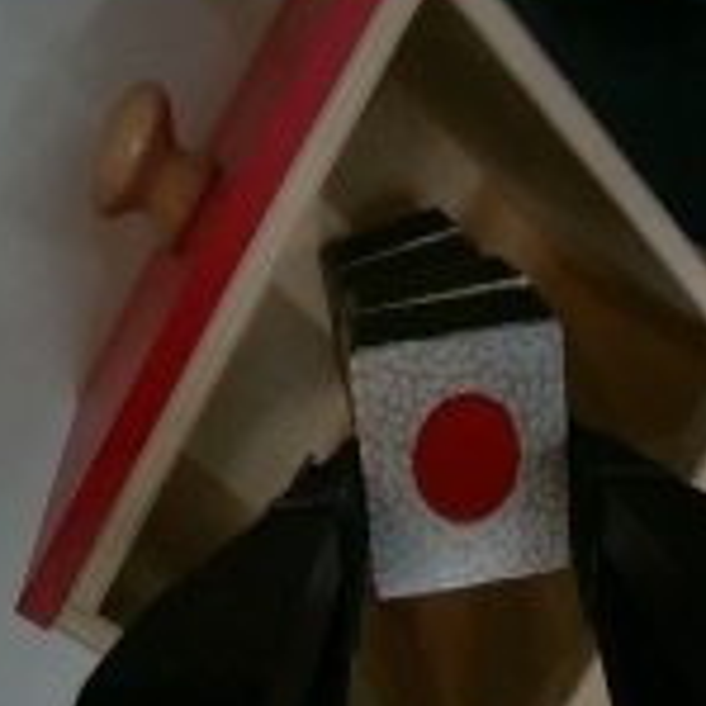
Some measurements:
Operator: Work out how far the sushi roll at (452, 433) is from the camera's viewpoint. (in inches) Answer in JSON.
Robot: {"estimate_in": 4.8}
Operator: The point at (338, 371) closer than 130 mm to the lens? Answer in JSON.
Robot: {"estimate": false}
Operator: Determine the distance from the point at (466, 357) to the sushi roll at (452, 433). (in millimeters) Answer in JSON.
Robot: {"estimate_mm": 10}
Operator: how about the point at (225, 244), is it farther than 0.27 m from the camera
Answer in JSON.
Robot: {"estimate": false}
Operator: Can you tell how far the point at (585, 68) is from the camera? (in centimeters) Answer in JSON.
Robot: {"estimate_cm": 23.1}
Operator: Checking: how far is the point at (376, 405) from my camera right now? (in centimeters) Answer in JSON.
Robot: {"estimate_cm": 12.2}
